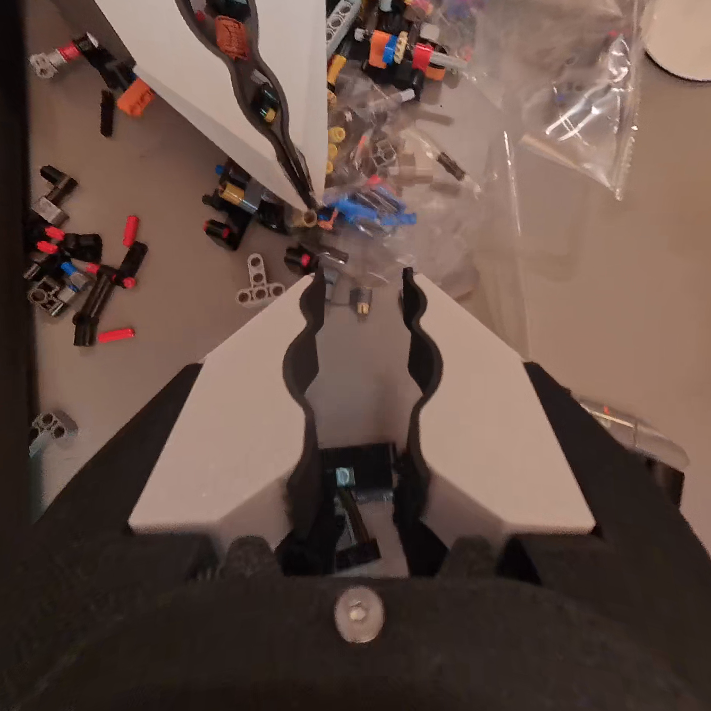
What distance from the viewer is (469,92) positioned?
211mm

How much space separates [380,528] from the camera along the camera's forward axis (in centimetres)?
19.4

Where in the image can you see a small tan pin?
[308,217]

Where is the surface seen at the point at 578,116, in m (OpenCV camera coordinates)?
(0.095, -0.102, 0.169)

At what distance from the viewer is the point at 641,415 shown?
0.632 feet

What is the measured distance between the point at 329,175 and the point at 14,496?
0.619 ft

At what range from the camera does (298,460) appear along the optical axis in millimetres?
74

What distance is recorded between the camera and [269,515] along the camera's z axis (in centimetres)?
7.1

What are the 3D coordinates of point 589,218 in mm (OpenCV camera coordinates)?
(116, -69, 202)

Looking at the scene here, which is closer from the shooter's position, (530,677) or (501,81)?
(530,677)

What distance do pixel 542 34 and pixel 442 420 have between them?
22.0cm

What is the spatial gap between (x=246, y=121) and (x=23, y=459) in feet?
0.56

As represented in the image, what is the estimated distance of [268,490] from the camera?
70 mm

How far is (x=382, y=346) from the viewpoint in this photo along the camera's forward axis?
20.1 centimetres

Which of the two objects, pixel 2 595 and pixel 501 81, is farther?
pixel 501 81

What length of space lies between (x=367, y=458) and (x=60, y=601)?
0.458ft

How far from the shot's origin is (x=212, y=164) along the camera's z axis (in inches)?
8.37

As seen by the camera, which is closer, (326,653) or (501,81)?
(326,653)
